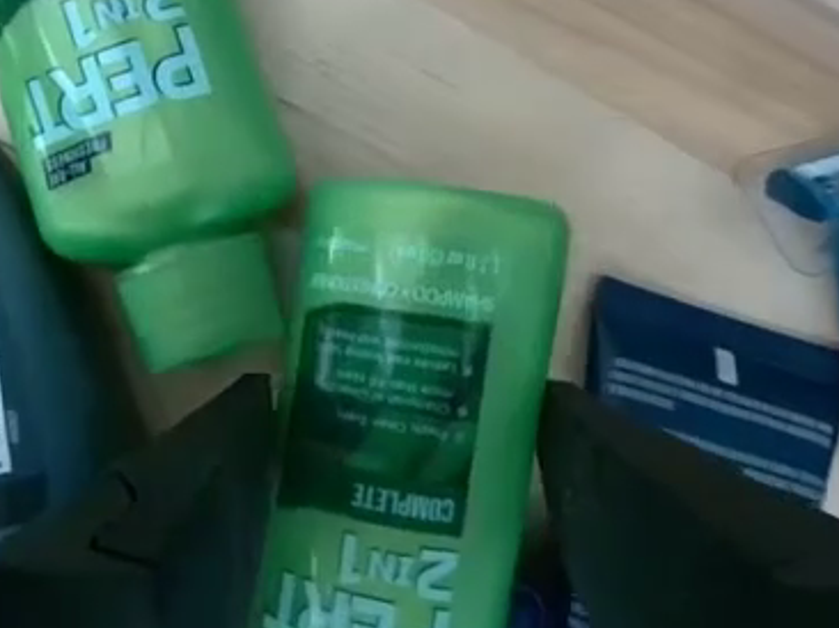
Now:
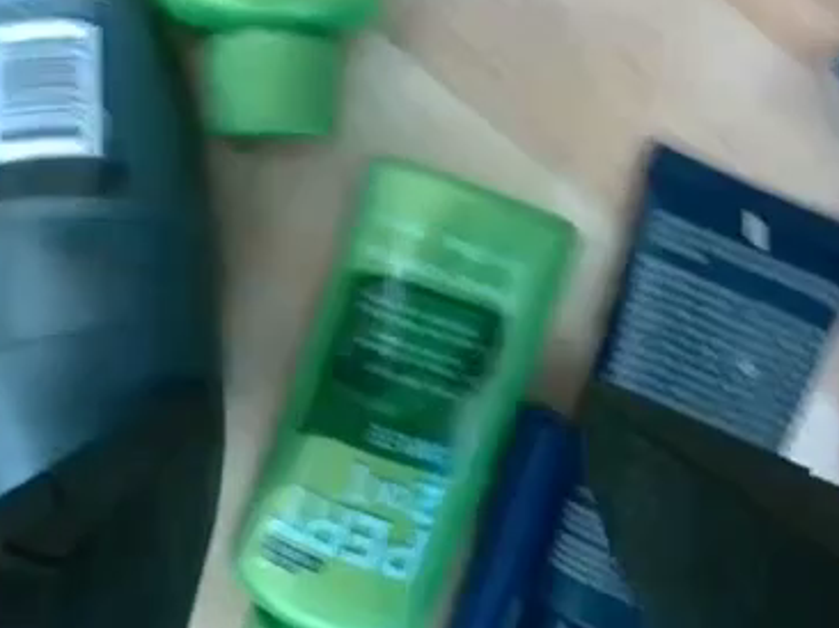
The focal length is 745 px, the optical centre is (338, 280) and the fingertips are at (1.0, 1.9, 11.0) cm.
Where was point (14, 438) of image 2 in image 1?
out of view
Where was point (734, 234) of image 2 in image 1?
[701, 372]
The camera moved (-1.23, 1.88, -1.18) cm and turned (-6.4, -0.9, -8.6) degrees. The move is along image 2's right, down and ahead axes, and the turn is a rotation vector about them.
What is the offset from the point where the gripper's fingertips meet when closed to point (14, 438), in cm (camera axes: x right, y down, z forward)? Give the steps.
Same point in image 1: out of view, so can't triangulate
Depth ~ 10.3 cm
Right of the camera = (x - centre x) * depth / focal length = (14 - 338) * 10.3 / 745 = -4.5 cm
Down from the camera = (y - centre y) * depth / focal length = (438 - 280) * 10.3 / 745 = 2.2 cm
From the fingertips = (right, down, depth) - fingertips = (-4.5, 2.2, 10.3) - (1.0, 1.9, 11.0) = (-5.5, 0.3, -0.7) cm
Between the fingers? no
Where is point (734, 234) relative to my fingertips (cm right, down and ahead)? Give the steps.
Same point in image 1: (701, 372)
Lens distortion: small
Without the rotation = (701, 372) rotated by (6.4, 0.9, 8.6) degrees = (700, 343)
Disparity in y = 343 - 234 = 109 px
Pixels from centre = 343 - 280 = 63 px
Depth = (focal length * move down - pixels from centre * move ahead) / disparity = (745 * 1.88 - 63 * (-1.18)) / 109 = (1400.6 - (-74.34)) / 109 = 1474.94 / 109 = 13.5 cm
Right of the camera = (x - centre x) * depth / focal length = (734 - 338) * 13.5 / 745 = 7.2 cm
Down from the camera = (y - centre y) * depth / focal length = (234 - 280) * 13.5 / 745 = -0.8 cm
From the fingertips = (right, down, depth) - fingertips = (7.2, -0.8, 13.5) - (1.0, 1.9, 11.0) = (6.2, -2.7, 2.5) cm
Between the fingers? no
